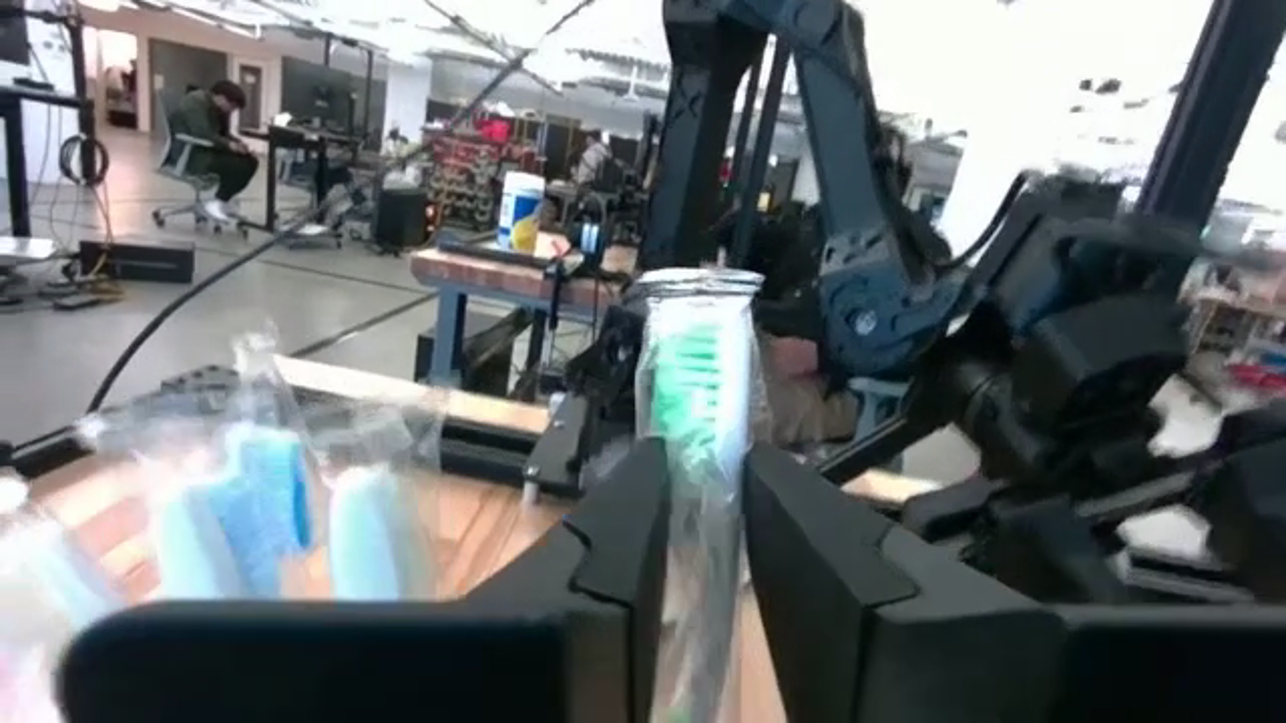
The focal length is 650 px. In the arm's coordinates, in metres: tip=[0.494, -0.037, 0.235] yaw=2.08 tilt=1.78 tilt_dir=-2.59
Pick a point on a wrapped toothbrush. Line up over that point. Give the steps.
Wrapped toothbrush: at (700, 434)
Where the gripper would land: (707, 480)
Error right in the image ≈ -0.003 m
Error up in the image ≈ -0.004 m
Image right, in the arm's axes = (cos(yaw), sin(yaw)) = (cos(2.08), sin(2.08)) = (-0.487, 0.873)
Image up, in the arm's axes = (-sin(yaw), cos(yaw)) = (-0.873, -0.487)
Move = error right × image right + error up × image up = -0.003 × (-0.487, 0.873) + (-0.004) × (-0.873, -0.487) = (0.005, -0.001) m
Target = tip + move = (0.494, -0.037) + (0.005, -0.001) = (0.499, -0.038) m
Distance to move = √(0.005² + (-0.001)²) = 0.005 m
Already lined up (within 0.02 m)? 0.005 < 0.02, so yes
